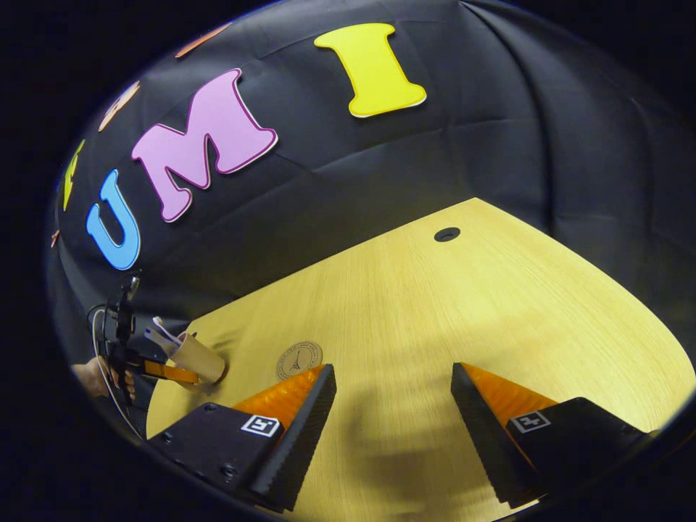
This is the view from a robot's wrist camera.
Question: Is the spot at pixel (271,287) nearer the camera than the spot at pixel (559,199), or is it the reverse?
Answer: The spot at pixel (559,199).

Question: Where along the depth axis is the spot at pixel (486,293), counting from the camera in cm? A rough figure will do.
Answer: 24 centimeters.

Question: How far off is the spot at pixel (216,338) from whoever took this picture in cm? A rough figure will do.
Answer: 53 centimeters.

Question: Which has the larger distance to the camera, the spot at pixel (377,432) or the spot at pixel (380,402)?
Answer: The spot at pixel (380,402).

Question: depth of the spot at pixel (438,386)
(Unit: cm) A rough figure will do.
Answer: 18 centimeters.

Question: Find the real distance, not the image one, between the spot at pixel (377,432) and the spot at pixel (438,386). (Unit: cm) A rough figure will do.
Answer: 8 centimeters.

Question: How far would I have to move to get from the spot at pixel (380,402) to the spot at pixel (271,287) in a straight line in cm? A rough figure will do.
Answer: 50 centimeters.

